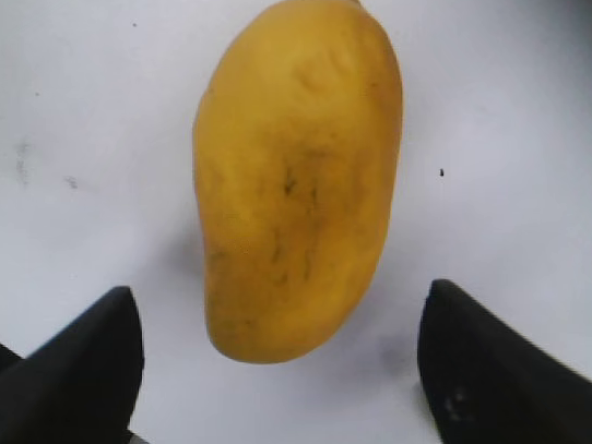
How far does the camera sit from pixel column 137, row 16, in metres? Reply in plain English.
It's roughly 0.174 meters from the lens.
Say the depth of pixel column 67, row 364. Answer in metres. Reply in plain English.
Looks like 0.085 meters.
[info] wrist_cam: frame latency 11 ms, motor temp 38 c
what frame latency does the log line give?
the log gives a frame latency of 11 ms.
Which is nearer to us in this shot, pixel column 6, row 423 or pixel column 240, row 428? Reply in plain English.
Pixel column 6, row 423 is closest.
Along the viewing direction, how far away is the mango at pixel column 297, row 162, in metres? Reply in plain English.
Approximately 0.141 meters.
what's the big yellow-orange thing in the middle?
it looks like a mango, either real or a fake one.
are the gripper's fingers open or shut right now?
the fingers are open, with a wide gap between them.
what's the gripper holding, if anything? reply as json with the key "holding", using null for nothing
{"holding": null}
